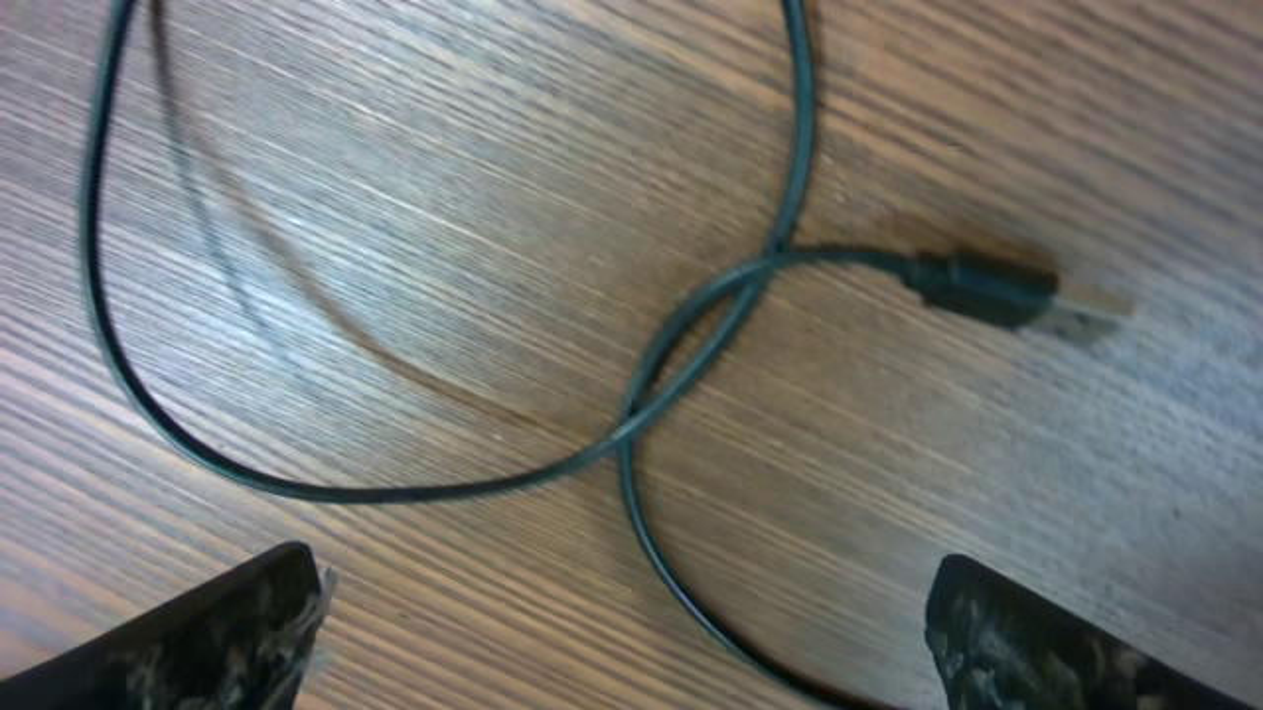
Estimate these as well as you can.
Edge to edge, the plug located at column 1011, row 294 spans 1.2 cm.
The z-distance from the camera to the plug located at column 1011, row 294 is 11.4 cm.
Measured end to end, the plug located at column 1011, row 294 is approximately 4.0 cm.
